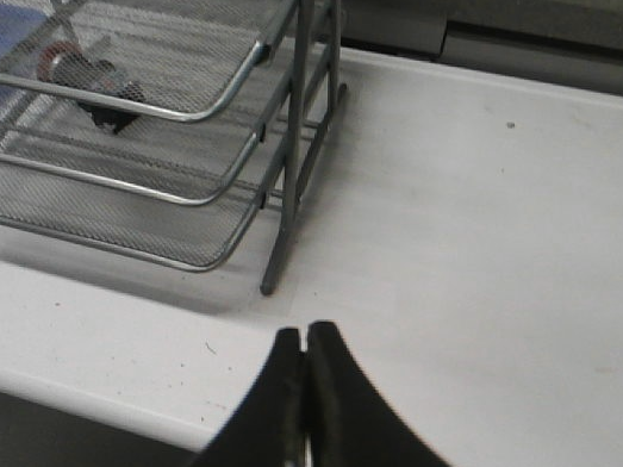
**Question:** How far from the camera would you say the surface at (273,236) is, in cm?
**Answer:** 47.7

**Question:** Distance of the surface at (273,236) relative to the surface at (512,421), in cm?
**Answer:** 21.8

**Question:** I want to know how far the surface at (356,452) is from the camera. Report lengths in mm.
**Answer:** 71

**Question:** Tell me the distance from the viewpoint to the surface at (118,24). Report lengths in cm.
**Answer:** 38.8

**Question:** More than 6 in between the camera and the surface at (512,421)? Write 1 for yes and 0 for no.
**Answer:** 1

